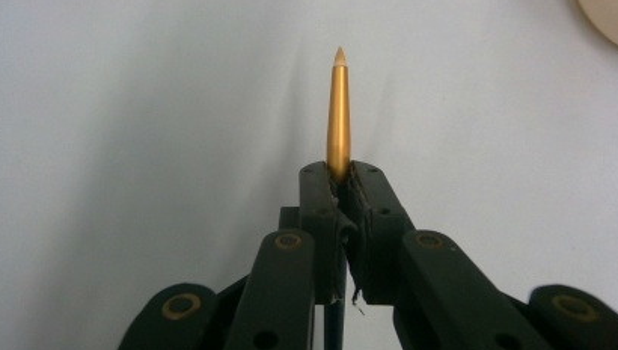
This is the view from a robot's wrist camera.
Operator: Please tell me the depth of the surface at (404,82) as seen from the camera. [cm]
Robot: 14.9 cm.
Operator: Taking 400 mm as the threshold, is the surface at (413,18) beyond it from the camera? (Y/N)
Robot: N.
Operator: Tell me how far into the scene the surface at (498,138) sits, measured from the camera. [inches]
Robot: 6.0 in.
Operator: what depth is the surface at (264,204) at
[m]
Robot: 0.138 m.
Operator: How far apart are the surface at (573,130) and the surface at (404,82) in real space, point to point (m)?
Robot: 0.088 m.
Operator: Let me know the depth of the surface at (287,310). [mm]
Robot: 54 mm.
